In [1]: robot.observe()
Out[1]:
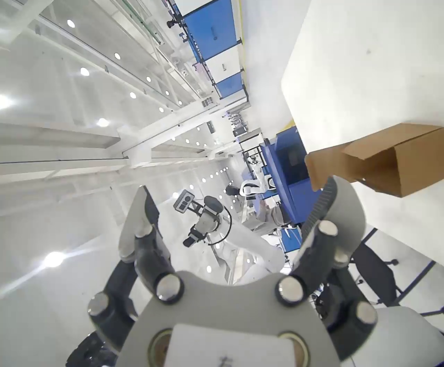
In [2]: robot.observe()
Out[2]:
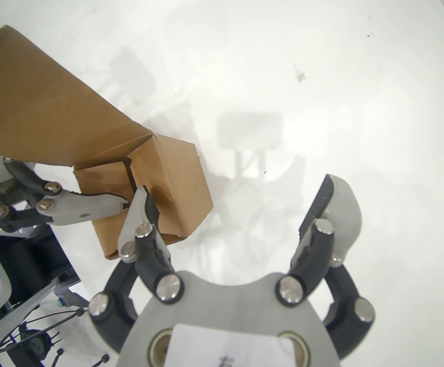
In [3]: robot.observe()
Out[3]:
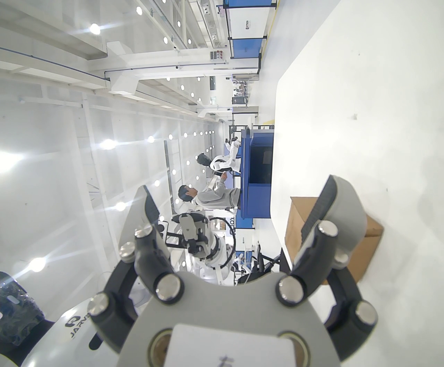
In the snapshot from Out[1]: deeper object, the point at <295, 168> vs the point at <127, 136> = point at <127, 136>
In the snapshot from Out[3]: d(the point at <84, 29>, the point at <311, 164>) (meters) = 5.3
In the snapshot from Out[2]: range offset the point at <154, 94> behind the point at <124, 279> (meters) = 0.1
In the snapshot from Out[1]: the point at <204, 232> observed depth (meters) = 0.5
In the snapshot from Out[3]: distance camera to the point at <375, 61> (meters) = 0.2
